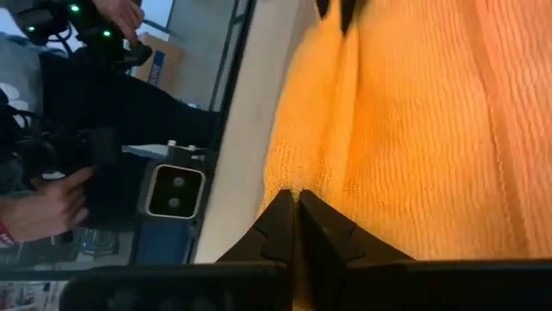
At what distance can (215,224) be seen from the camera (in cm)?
23.8

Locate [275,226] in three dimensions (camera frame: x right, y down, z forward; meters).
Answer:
(0.000, 0.019, 0.074)

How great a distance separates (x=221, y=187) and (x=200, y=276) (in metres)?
0.21

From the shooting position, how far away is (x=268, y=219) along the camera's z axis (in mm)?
77

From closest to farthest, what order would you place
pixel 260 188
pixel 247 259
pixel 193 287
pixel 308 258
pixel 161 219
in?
pixel 193 287
pixel 247 259
pixel 308 258
pixel 260 188
pixel 161 219

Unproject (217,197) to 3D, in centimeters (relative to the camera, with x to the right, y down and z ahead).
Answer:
(-4.9, 3.8, 24.5)

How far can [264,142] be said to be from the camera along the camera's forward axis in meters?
0.21

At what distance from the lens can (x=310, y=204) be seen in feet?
0.30

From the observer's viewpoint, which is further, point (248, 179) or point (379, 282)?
point (248, 179)

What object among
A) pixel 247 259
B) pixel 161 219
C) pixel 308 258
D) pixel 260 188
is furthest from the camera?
pixel 161 219

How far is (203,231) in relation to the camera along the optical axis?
250 mm

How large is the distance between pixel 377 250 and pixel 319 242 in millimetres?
18

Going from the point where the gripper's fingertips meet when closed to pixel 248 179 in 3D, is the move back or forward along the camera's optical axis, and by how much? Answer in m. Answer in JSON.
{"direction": "forward", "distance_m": 0.108}

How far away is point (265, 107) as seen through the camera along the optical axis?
220 mm

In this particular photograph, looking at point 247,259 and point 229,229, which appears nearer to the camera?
point 247,259

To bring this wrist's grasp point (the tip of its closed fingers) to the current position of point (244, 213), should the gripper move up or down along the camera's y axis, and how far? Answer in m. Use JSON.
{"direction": "down", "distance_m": 0.027}

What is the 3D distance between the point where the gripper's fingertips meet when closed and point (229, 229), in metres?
0.13

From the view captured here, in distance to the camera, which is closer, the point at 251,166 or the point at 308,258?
the point at 308,258

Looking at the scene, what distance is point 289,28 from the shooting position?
21.8 cm

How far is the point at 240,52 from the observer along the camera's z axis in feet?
0.88

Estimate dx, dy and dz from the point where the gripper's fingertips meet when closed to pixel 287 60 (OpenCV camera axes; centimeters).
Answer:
(0.0, -8.9, 10.2)

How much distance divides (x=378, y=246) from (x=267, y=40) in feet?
0.69

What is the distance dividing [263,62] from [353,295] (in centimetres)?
20.9

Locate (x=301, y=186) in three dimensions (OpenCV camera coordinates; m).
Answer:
(0.011, 0.013, 0.109)

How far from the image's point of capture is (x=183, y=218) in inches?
9.38

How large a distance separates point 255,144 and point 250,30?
0.380ft
